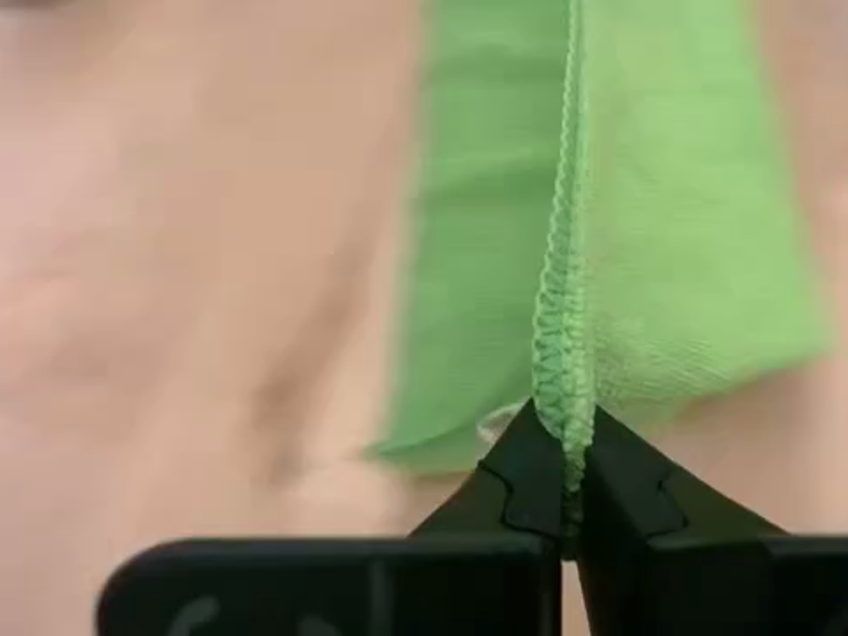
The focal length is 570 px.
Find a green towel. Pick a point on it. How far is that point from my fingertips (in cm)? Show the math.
Where the fingertips would meet: pixel (561, 423), depth ≈ 11.0 cm
Green towel: pixel (663, 140), depth ≈ 24.2 cm
Forward = object depth − fingertip depth = 24.2 − 11.0 = 13.2 cm
Right of the fingertips ≈ 5.6 cm
Down from the fingertips ≈ -9.7 cm
Total distance = √(forward² + right² + down²) = √(13.2² + 5.6² + (-9.7)²) = 17.3 cm
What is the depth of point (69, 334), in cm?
21.1
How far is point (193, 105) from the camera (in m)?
0.252
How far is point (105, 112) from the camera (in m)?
0.249
